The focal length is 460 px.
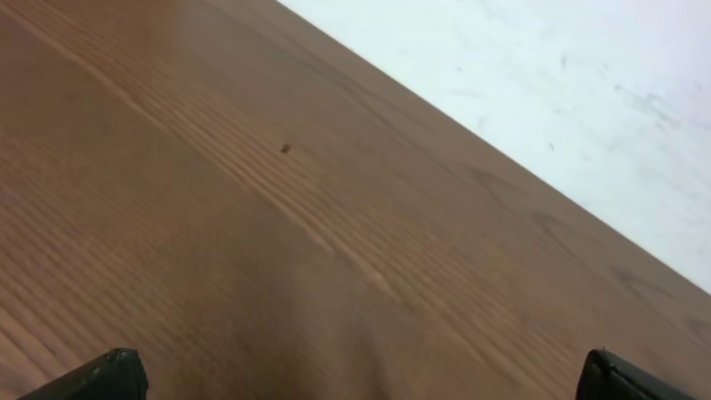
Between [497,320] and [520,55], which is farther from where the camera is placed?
[520,55]

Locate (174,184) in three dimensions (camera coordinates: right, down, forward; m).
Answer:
(-0.127, -0.011, 0.320)

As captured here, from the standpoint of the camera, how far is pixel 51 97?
32.8 centimetres

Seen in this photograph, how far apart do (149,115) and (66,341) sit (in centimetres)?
19.9

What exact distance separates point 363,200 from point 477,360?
160 millimetres

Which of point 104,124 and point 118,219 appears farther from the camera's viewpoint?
point 104,124

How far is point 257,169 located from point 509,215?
0.280 meters

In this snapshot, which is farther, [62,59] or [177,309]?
[62,59]

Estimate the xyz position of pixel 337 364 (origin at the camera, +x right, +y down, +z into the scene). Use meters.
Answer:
(-0.011, 0.099, 0.271)

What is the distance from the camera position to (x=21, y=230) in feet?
0.808

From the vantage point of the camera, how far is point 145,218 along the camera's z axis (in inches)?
11.32

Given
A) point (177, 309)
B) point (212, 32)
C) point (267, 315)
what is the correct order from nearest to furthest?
point (177, 309)
point (267, 315)
point (212, 32)

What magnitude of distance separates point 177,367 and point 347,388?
9.6 cm

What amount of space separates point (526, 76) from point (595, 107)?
8.8cm

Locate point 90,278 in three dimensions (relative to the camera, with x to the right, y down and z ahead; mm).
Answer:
(-144, 43, 243)

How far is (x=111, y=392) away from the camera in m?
0.086

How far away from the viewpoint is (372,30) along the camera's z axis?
61.8cm

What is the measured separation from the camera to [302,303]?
0.292 meters

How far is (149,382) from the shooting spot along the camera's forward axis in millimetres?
219

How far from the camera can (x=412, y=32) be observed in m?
0.598

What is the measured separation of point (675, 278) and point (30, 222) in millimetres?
668

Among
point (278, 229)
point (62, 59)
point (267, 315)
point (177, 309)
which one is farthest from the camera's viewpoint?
point (62, 59)

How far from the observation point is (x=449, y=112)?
623mm
